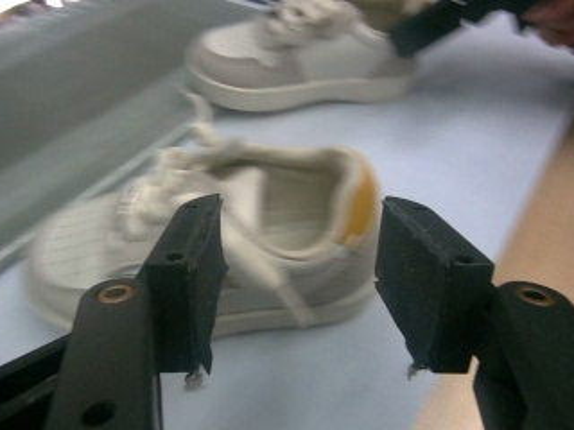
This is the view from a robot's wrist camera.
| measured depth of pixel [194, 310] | 0.075 m |
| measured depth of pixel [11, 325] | 0.177 m |
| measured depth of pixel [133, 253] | 0.134 m |
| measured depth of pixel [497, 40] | 0.348 m |
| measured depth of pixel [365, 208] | 0.141 m |
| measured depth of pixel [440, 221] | 0.092 m |
